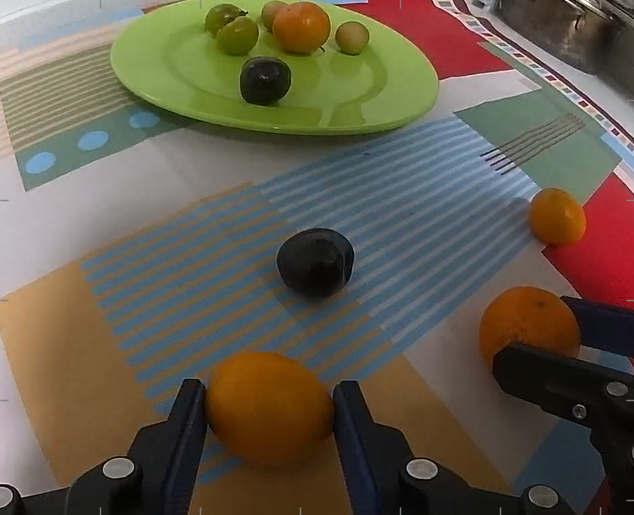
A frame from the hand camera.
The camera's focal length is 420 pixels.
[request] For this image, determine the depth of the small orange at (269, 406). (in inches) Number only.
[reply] 3.9
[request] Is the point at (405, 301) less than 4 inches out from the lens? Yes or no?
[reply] no
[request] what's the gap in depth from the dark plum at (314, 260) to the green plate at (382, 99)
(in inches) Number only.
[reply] 3.9
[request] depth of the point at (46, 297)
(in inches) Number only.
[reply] 5.3
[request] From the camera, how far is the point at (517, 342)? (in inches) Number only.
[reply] 5.0
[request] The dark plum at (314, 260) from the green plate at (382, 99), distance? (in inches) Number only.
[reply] 5.7
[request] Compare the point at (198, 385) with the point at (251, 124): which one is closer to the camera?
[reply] point at (198, 385)
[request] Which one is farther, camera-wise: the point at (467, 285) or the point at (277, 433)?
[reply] point at (467, 285)
